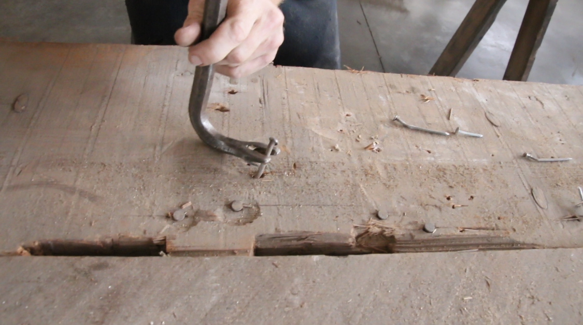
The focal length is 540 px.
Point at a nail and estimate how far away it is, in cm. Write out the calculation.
Location: (418, 128)
Opposite edges: (393, 119), (448, 135)
Span in the image = √((448 − 393)² + (135 − 119)²) = 57 px
Physical span ≈ 7.0 cm
Depth = focal length × physical span ÷ span in the image = 540 × 7.0 ÷ 57 = 66.3 cm
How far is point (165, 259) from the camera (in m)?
0.513
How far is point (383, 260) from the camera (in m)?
0.534
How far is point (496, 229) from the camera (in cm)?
57.1
